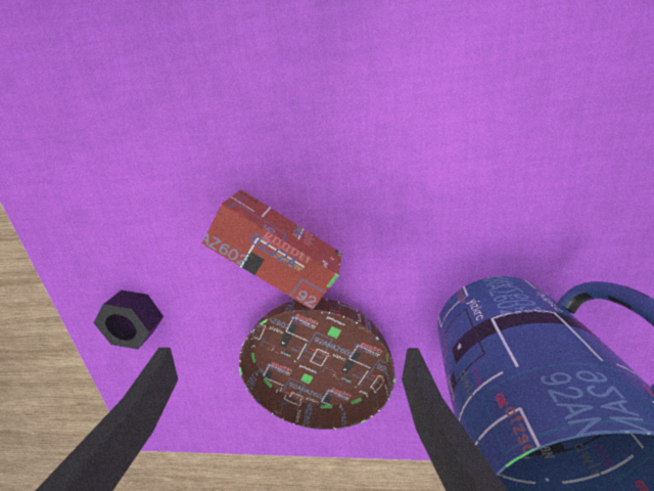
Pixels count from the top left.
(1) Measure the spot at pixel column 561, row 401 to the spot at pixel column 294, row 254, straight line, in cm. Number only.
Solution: 14
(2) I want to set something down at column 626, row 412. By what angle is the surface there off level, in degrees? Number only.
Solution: 90
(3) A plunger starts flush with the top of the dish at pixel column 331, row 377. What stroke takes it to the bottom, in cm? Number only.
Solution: 2
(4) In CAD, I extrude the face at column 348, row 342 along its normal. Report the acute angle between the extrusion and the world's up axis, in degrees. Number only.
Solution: 0
